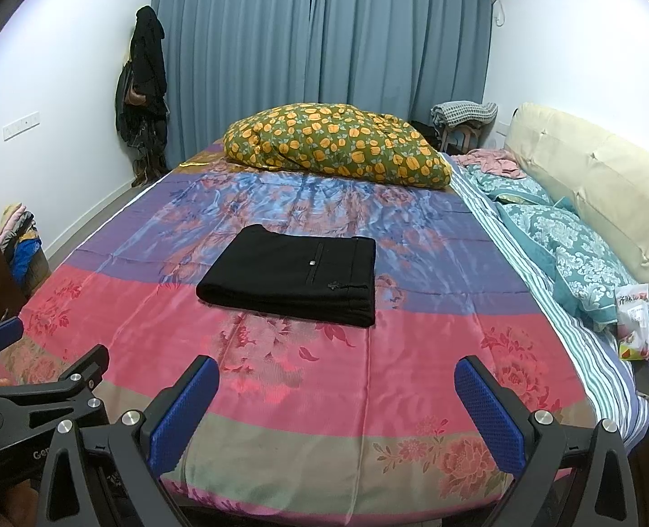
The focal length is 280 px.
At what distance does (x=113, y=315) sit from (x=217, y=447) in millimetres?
342

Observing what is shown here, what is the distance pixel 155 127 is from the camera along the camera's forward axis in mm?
1903

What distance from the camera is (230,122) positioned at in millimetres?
2234

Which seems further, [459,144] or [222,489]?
[459,144]

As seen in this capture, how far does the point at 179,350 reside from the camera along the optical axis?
0.376 meters

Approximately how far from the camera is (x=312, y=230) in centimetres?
71.3

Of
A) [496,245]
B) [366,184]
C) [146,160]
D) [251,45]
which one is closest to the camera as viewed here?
[496,245]

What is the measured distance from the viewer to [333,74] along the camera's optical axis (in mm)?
1979

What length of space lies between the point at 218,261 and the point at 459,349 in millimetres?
475

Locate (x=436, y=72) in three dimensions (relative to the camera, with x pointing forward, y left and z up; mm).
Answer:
(1913, -978, 1731)

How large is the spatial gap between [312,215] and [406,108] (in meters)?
1.870

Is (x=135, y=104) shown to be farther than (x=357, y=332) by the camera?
Yes

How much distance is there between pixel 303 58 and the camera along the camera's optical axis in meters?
1.889

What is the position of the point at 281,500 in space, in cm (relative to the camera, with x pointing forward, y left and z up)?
(22.9, 5.3, -26.9)

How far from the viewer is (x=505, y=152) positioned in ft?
3.964

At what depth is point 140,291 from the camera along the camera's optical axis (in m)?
0.480

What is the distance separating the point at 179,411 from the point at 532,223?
1.014 meters

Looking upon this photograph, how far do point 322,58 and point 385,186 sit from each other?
1715 mm

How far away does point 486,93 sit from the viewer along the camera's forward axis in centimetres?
186.1

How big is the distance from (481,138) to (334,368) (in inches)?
96.74

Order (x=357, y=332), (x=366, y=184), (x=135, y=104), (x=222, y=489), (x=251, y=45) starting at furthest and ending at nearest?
(x=251, y=45), (x=135, y=104), (x=366, y=184), (x=357, y=332), (x=222, y=489)

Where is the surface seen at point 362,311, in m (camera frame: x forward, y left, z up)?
(0.449, -0.063, -0.079)
